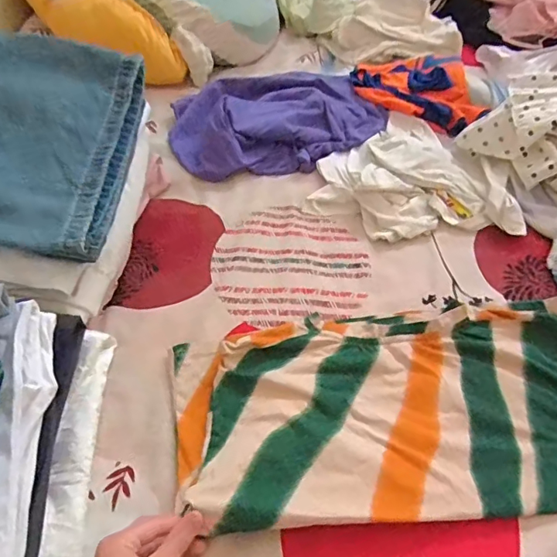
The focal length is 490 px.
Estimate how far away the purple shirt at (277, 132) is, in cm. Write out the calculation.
Endpoints: (167, 137), (388, 116)
Physical size ≈ 40.0 cm
Apparent size = √((388 − 167)² + (137 − 116)²) = 222 px
Distance = focal length × physical size ÷ apparent size = 490 × 40.0 ÷ 222 = 88.3 cm
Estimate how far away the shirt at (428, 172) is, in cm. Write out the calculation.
Endpoints: (345, 152), (525, 234)
Physical size ≈ 31.9 cm
Apparent size = √((525 − 345)² + (234 − 152)²) = 198 px
Distance = focal length × physical size ÷ apparent size = 490 × 31.9 ÷ 198 = 78.9 cm
